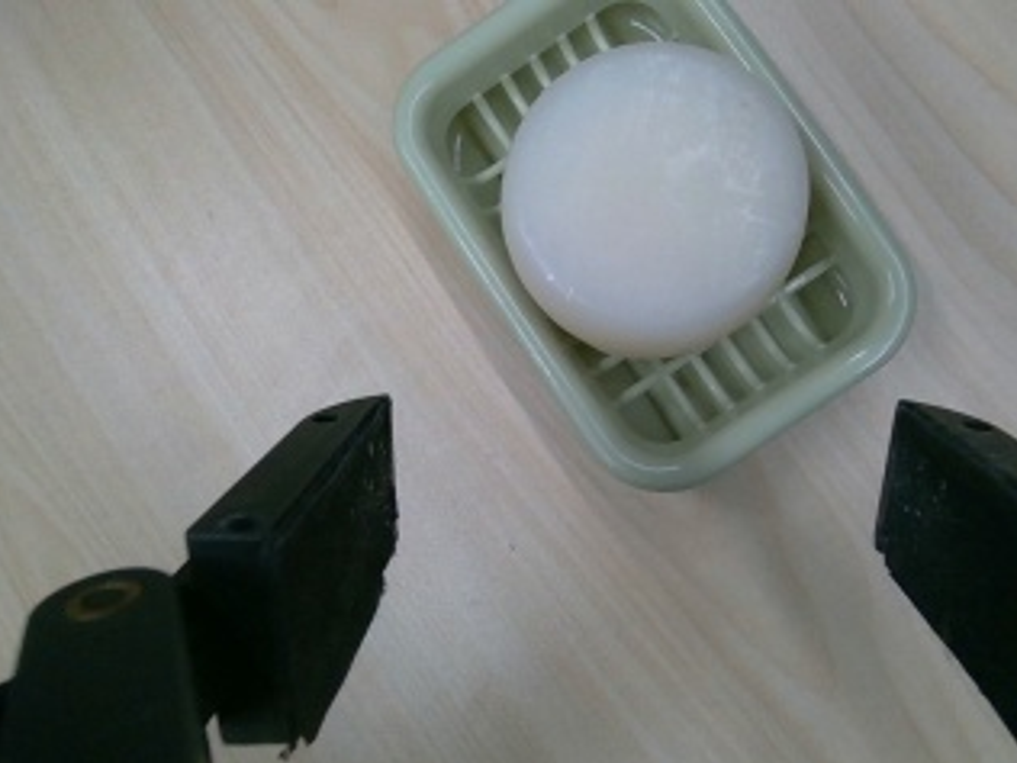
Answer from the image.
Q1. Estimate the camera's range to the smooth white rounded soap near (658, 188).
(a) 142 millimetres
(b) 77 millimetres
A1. (a)

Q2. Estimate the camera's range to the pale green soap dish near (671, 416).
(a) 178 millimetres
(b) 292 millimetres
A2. (a)

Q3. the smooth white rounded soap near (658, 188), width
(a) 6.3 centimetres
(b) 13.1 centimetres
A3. (a)

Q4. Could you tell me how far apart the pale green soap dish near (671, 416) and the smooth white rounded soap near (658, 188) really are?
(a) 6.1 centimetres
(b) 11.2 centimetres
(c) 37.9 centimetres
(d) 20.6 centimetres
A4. (a)

